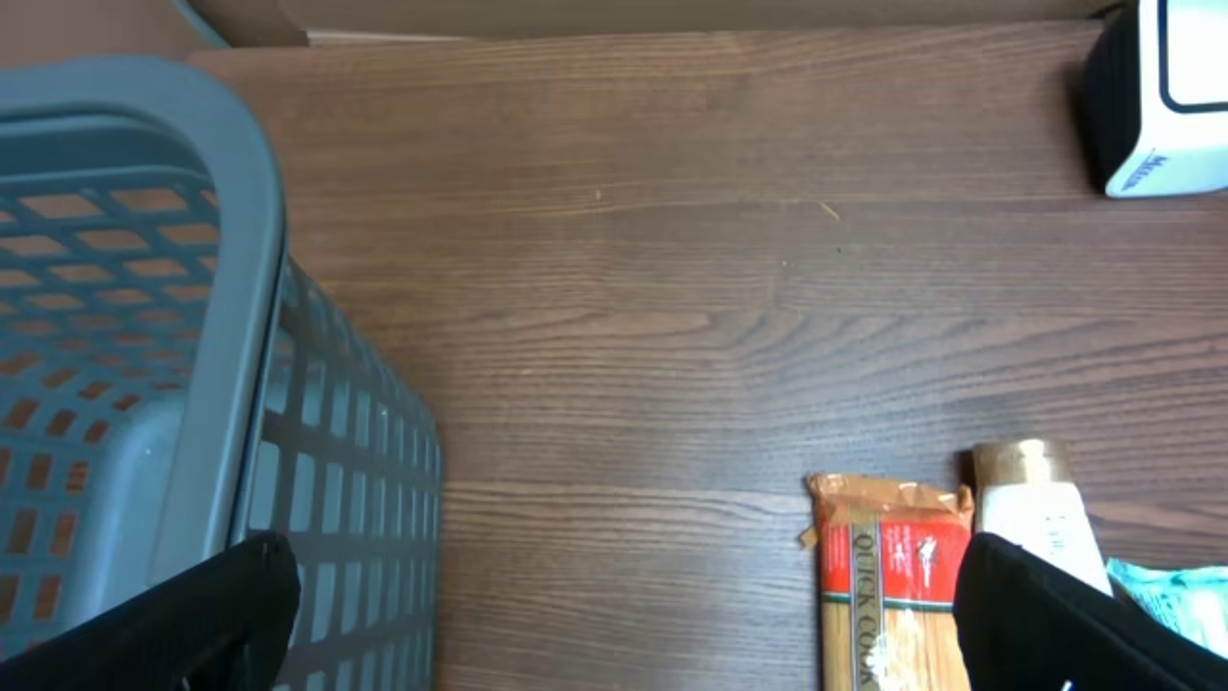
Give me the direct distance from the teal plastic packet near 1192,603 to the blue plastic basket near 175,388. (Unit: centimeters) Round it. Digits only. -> 61
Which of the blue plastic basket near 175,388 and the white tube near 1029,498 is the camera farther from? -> blue plastic basket
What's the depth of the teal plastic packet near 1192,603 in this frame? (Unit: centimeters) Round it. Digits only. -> 33
